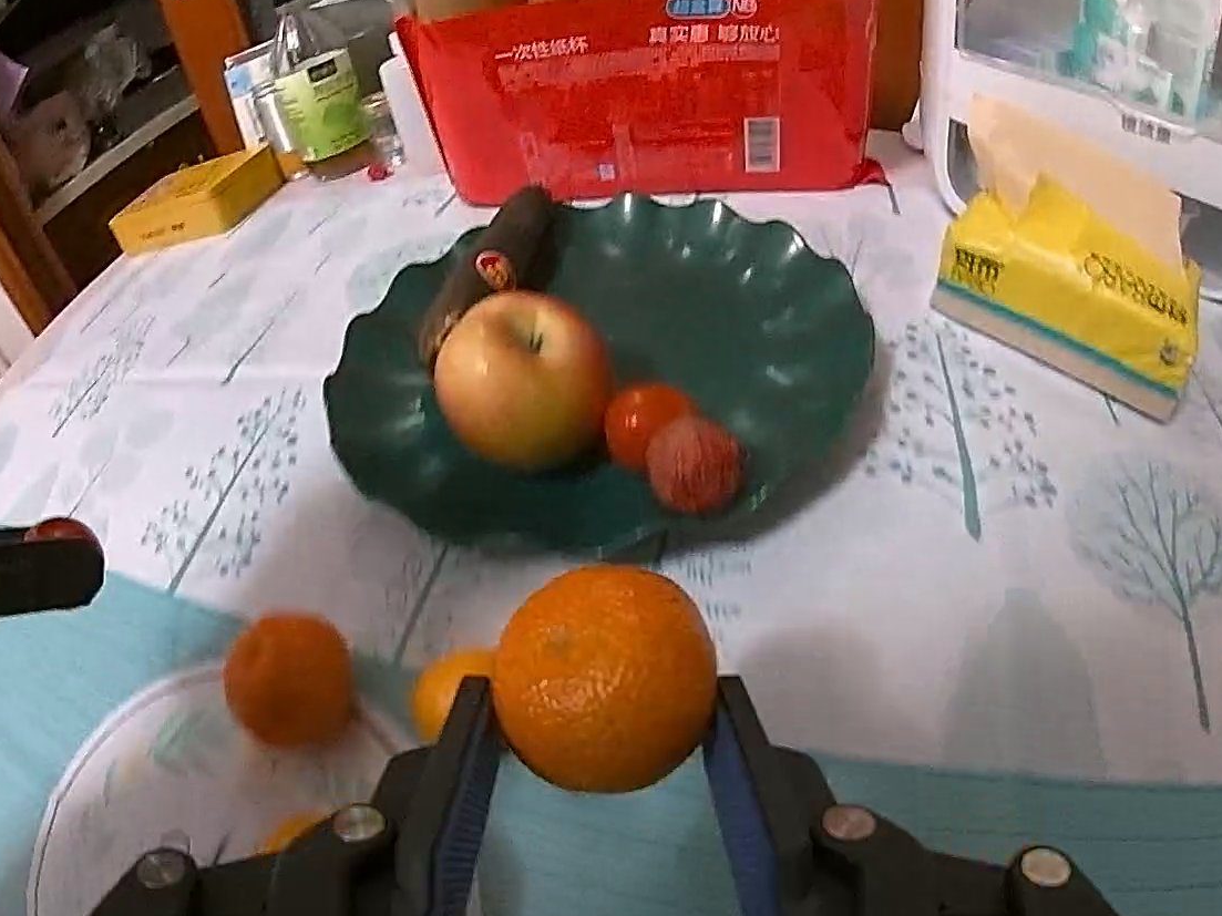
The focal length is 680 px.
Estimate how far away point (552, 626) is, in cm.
10.8
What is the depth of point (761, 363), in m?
0.285
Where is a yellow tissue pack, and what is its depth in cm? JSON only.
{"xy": [1049, 282], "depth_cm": 24.3}
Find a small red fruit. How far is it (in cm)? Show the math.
Location: (692, 458)
Opposite edges: (694, 415), (694, 513)
Apparent span = 513 - 415 = 98 px
Real span ~ 3.2 cm
Distance from the camera = focal length * real span / apparent span = 680 * 3.2 / 98 = 22.2 cm
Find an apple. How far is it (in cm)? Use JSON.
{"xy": [520, 372], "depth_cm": 22.4}
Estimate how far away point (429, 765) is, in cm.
9.2
